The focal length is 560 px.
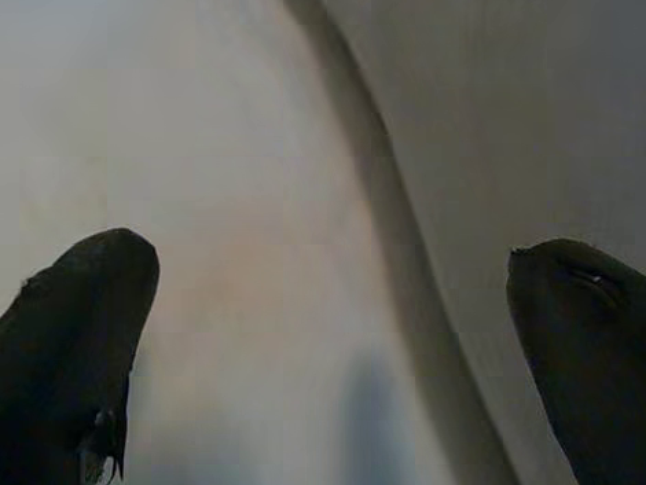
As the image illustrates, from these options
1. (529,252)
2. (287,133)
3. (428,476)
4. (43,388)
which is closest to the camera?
(43,388)

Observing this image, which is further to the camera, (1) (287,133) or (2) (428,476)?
(1) (287,133)

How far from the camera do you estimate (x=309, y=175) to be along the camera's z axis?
232 millimetres

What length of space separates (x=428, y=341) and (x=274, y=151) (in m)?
0.097

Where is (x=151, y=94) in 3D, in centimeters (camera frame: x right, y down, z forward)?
(-7.2, -6.2, 22.9)

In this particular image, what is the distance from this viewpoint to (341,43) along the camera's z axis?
272mm

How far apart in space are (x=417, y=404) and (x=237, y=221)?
0.300 ft

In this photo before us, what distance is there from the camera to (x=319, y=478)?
17.7cm

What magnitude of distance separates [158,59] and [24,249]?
105 millimetres

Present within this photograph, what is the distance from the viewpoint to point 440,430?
0.644ft

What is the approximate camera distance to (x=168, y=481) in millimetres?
162

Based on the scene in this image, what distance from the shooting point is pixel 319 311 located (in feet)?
0.668

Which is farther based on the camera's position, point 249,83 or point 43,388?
point 249,83

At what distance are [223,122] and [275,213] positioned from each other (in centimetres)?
4.8

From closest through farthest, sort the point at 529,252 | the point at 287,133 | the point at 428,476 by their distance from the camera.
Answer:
the point at 529,252
the point at 428,476
the point at 287,133

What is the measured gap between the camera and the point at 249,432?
17.6 cm

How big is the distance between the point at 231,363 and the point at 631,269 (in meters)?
0.130

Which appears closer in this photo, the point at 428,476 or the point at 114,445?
the point at 114,445

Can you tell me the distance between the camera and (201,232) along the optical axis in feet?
0.667

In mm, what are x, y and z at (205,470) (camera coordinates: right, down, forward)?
(-35, 68, 167)

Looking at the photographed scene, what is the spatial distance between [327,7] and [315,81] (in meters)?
0.051

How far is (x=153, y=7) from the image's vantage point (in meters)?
0.255

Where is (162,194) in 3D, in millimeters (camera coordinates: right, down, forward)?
(-60, -18, 206)
